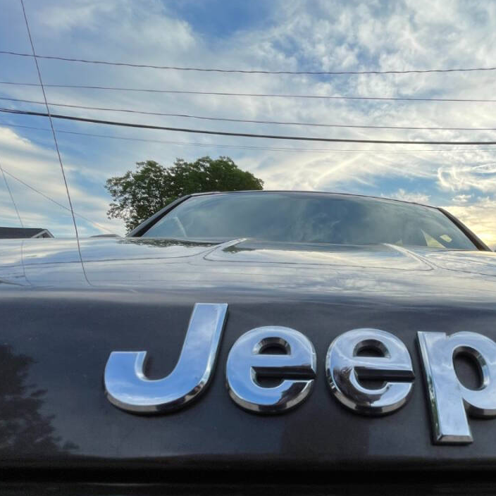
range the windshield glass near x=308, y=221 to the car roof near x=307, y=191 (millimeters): 321
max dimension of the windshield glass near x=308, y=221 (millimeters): 1331
